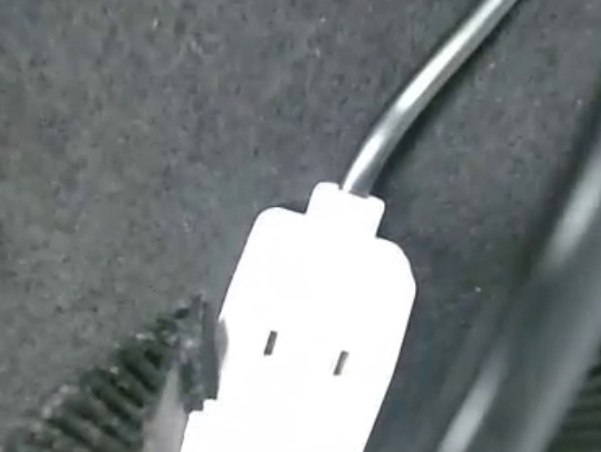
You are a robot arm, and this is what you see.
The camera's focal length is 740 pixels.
1. What distance is the point at 113,201 from the camera at (millimetres)?
132 millimetres
2. From the viewpoint of this shot, is the white outlet socket at 307,364 under 200 millimetres away?
yes
3. How far is the point at 217,168 from me, looking through this camera (millimetres)?
130 millimetres
